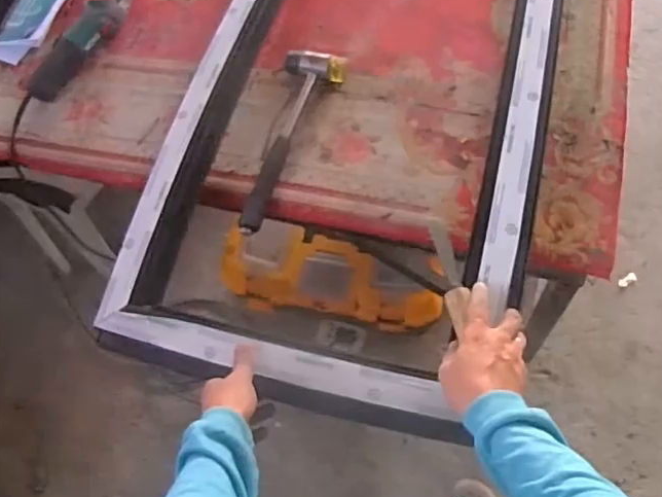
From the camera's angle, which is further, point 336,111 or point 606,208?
point 336,111

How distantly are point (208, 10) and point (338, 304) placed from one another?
65.4 cm

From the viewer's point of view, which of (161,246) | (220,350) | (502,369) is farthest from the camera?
(161,246)

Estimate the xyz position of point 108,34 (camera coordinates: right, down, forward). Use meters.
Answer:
(-0.389, -0.360, 0.988)

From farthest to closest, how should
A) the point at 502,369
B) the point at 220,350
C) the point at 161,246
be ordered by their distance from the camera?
the point at 161,246
the point at 220,350
the point at 502,369

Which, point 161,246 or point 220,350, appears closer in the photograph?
point 220,350

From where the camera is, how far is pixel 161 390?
156.3 cm

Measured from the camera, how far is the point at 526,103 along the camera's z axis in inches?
30.83

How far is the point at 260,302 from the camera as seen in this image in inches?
55.94

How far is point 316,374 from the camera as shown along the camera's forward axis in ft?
2.269

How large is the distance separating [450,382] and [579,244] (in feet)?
0.904

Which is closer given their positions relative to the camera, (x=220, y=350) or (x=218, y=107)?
(x=220, y=350)

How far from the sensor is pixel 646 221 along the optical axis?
147.3cm

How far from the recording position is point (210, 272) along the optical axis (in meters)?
1.408

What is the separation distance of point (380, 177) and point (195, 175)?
25.3cm

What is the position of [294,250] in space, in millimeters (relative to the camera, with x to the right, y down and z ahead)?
(-77, 4, 1329)

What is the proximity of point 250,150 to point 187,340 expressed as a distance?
0.938 ft

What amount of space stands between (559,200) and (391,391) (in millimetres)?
331

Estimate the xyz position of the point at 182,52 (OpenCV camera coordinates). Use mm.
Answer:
(-246, -314, 972)

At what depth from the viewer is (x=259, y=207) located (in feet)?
2.682

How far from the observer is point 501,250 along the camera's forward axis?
713mm

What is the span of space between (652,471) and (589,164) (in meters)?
0.870

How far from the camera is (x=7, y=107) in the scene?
38.10 inches
